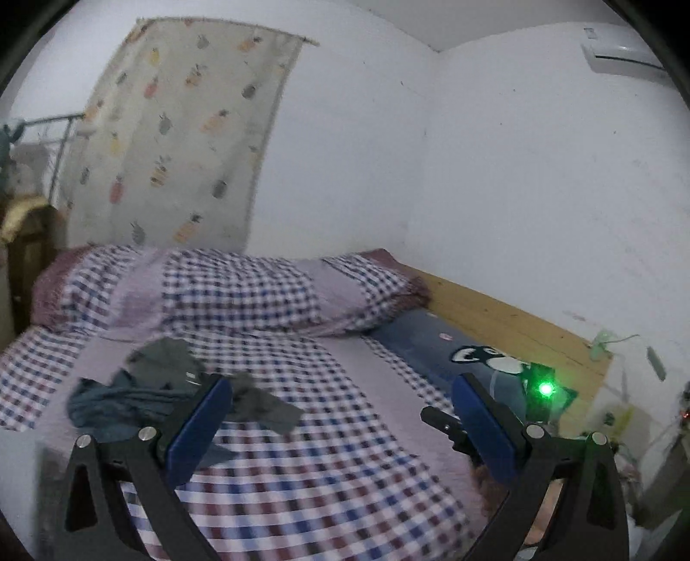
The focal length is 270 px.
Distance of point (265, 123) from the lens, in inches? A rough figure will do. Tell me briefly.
From where the picture was taken, point (265, 123) is about 47 in away.
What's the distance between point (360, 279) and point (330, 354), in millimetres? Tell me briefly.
The actual distance between point (360, 279) and point (330, 354) is close to 411 mm.
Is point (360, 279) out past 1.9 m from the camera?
No
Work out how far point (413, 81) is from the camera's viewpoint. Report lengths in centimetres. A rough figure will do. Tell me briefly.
The camera is separated from point (413, 81) by 146 cm.
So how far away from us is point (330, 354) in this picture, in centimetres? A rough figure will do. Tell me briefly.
Point (330, 354) lies at roughly 106 cm from the camera.
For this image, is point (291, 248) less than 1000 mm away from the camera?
No
